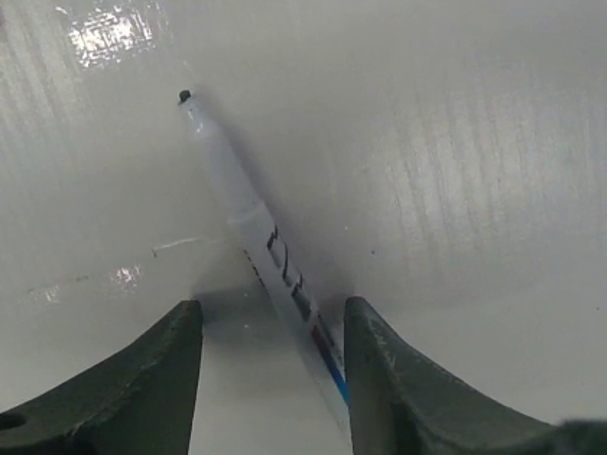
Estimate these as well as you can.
how far the white table at column 528, row 80 from the uncapped pen at column 253, row 217
Use a full sentence. Answer: The segment joining the white table at column 528, row 80 and the uncapped pen at column 253, row 217 has a length of 7.2 centimeters.
Where along the depth axis is the uncapped pen at column 253, row 217, counting from the camera? Use a full sentence. Answer: The distance between the lens and the uncapped pen at column 253, row 217 is 13.9 centimeters.
Distance of the white table at column 528, row 80 from the lens? Use a full sentence. Answer: The white table at column 528, row 80 has a depth from the camera of 12.9 centimeters.
Which one's nearer, the spot at column 536, row 202 or the spot at column 253, row 35? Use a full sentence. Answer: Between the spot at column 536, row 202 and the spot at column 253, row 35, the one that comes first in depth is the spot at column 253, row 35.
Which one is more in the foreground, the spot at column 321, row 364 or the spot at column 270, row 189? Use a full sentence. Answer: Between the spot at column 270, row 189 and the spot at column 321, row 364, the nearer to the camera turns out to be the spot at column 270, row 189.
Which is at a greater distance from the camera, the spot at column 518, row 77 or the spot at column 279, row 370? Use a full sentence. Answer: Of the two, the spot at column 518, row 77 and the spot at column 279, row 370, the farther is the spot at column 279, row 370.
